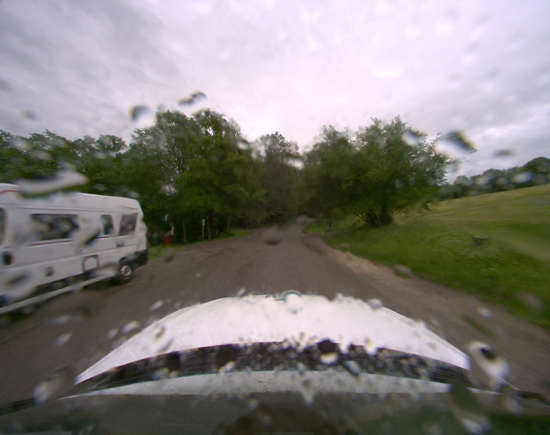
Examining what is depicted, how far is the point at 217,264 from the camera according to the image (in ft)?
23.6

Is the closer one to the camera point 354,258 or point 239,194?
point 354,258

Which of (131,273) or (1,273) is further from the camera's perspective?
(131,273)

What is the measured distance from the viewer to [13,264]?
3.39m

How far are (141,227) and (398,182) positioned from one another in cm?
1196

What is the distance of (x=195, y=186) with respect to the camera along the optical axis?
18805 millimetres

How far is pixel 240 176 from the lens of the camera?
67.1 feet

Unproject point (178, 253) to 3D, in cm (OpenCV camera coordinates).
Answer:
(-548, 200, 1126)

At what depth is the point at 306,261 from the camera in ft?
23.6

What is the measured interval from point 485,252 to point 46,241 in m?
9.50

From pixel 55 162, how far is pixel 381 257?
3158cm

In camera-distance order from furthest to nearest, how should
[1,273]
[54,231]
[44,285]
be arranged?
[54,231] > [44,285] > [1,273]

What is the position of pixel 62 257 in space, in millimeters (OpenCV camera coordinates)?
(-4340, 826, 4136)

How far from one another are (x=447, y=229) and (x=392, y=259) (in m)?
2.29

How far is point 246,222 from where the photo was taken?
36.7 meters

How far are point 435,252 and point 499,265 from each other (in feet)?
4.91

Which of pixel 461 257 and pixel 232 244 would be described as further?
pixel 232 244

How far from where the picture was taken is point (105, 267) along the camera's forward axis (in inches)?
197

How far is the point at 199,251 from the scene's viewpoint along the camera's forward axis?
448 inches

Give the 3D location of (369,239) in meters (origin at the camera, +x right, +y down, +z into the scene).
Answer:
(4.41, 1.13, 10.05)

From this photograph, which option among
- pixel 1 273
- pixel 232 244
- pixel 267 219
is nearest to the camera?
pixel 1 273

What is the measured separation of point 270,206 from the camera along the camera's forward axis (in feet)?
127

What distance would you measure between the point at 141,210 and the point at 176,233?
24.9 m
